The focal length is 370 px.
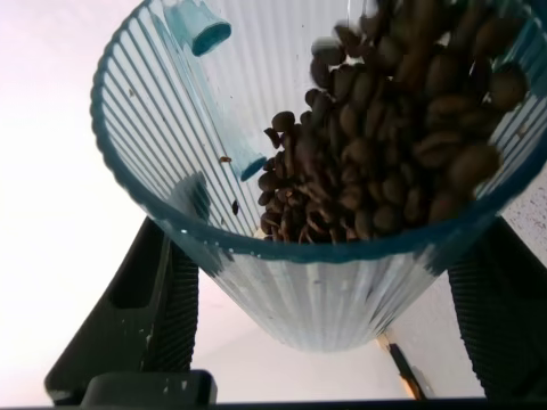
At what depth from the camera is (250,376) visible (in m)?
1.07

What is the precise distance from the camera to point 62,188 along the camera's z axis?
1.779 ft

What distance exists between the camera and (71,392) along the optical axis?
0.07 m

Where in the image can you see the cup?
[307, 297]

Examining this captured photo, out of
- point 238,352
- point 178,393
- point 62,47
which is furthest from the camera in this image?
point 238,352

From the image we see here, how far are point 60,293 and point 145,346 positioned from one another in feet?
2.48

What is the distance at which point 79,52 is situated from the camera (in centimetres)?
41.5

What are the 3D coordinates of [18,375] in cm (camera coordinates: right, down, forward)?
(-59.8, 40.1, 88.1)

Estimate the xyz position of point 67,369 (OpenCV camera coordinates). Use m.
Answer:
(-0.038, 0.031, 0.069)

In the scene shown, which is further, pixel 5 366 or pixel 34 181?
pixel 5 366

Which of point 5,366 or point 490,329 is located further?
point 5,366

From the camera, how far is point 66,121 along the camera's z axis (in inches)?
18.62

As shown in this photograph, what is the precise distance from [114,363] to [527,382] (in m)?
0.08

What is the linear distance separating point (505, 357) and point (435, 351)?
0.72 m

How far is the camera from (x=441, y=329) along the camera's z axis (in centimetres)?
59.9

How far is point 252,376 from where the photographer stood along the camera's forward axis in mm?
1068

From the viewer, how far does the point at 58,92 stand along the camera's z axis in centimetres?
44.3

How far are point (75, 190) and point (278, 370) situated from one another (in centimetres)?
78.9
